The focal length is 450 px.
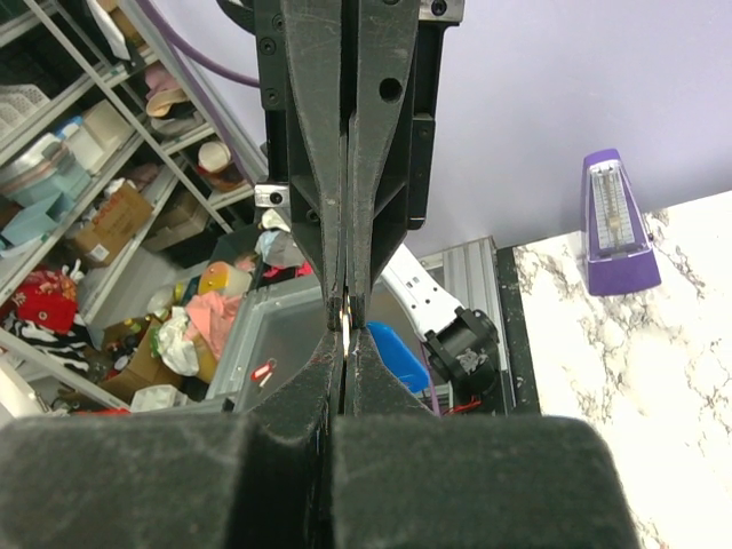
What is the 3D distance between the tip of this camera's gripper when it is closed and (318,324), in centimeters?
74.7

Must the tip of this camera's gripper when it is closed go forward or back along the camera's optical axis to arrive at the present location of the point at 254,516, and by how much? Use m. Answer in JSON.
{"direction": "back", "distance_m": 0.106}

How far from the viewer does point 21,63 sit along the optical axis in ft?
7.075

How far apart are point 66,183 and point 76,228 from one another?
0.203 metres

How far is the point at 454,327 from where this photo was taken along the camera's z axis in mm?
545

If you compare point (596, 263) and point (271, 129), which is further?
point (596, 263)

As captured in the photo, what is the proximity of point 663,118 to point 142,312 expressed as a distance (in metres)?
2.697

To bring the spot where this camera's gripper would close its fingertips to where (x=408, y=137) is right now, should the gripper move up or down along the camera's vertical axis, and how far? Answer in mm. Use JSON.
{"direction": "up", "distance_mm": 75}

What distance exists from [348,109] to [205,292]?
228.5cm

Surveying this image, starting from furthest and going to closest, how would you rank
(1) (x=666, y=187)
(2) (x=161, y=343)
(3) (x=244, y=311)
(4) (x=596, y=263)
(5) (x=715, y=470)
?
(2) (x=161, y=343), (3) (x=244, y=311), (1) (x=666, y=187), (4) (x=596, y=263), (5) (x=715, y=470)

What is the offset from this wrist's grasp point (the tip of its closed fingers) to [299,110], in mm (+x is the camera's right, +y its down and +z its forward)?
(-18, -76, 2)

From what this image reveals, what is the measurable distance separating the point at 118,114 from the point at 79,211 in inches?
26.02

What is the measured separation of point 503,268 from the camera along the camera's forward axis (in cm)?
77.6

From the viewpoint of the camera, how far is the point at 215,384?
904 millimetres

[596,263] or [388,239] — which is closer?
[388,239]

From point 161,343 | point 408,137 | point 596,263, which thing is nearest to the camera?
point 408,137

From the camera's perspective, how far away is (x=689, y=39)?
0.562m

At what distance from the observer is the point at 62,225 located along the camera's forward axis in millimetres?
1890

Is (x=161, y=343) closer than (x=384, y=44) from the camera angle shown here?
No

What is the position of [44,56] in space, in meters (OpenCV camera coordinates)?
(-1.632, -1.106, 2.228)

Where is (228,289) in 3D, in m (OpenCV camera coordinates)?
(-0.701, 0.064, 2.231)

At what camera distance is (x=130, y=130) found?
2.388 metres

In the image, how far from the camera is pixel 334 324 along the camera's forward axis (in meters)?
0.136

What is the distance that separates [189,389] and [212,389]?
4.324 ft

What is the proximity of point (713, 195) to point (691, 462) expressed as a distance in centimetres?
42.8

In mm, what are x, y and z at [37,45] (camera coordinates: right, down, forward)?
(-1638, -1144, 2191)

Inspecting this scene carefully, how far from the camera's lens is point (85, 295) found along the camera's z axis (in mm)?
1940
